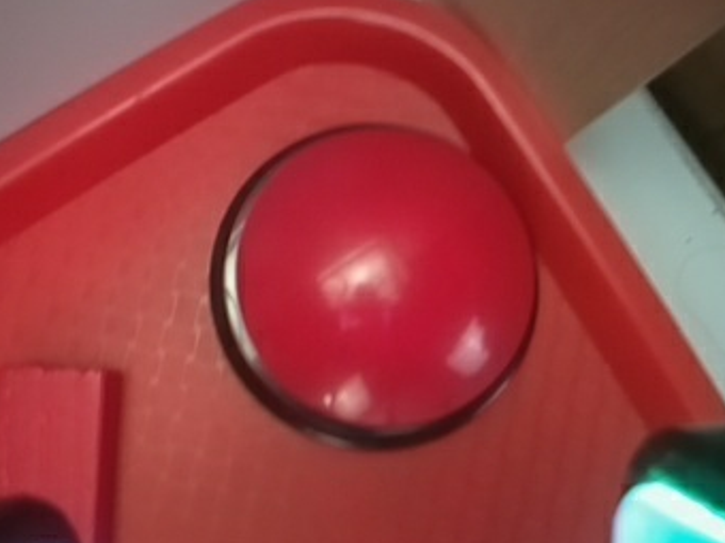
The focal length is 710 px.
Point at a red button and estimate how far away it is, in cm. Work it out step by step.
Pixel: (372, 262)
Edges: (216, 286), (536, 286)
Apparent size = 536 - 216 = 320 px
Physical size: about 7.5 cm
Distance = focal length * physical size / apparent size = 710 * 7.5 / 320 = 16.6 cm
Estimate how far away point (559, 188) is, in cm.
18.6
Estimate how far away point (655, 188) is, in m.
0.212
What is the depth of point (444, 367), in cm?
16.0
